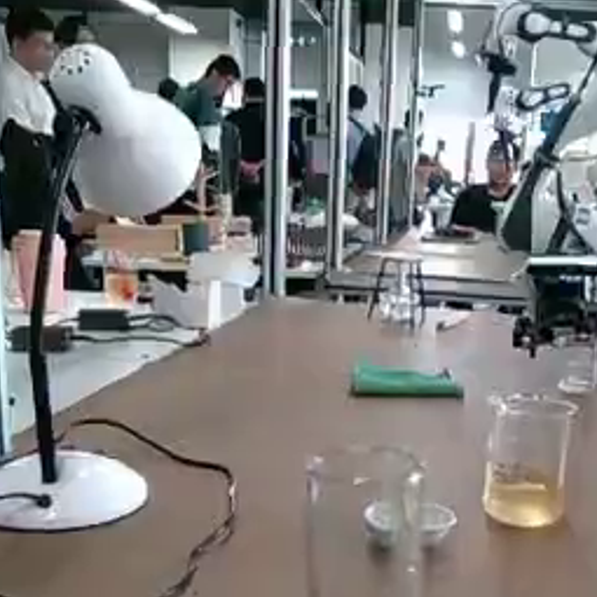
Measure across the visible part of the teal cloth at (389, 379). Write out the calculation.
True size ≈ 14.3 cm
Edges: (351, 377), (459, 385)
Apparent size = √((459 - 351)² + (385 - 377)²) = 108 px
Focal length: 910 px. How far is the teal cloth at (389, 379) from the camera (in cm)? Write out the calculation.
Distance = focal length · true size / apparent size = 910 · 14.3 / 108 = 120.5 cm
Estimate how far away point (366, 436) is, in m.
1.001
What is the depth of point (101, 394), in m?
1.110
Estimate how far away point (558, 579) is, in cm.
66.4
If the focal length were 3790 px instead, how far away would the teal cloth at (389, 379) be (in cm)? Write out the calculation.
Distance = focal length · true size / apparent size = 3790 · 14.3 / 108 = 501.8 cm
